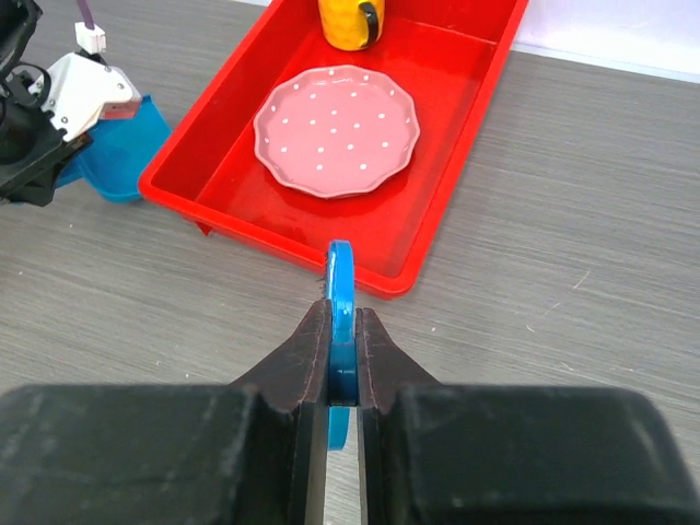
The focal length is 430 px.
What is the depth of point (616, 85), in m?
0.540
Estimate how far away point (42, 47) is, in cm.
62.6
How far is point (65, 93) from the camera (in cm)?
36.1
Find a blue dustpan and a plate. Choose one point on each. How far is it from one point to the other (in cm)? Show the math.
Blue dustpan: at (113, 164), depth ≈ 48.6 cm
Plate: at (336, 128), depth ≈ 52.1 cm
Offset across the image ≈ 25.9 cm
Depth offset = 52.1 - 48.6 = 3.5 cm
Straight-line distance = sqrt(offset across the image^2 + depth offset^2) = sqrt(25.9^2 + 3.5^2) = 26.1 cm
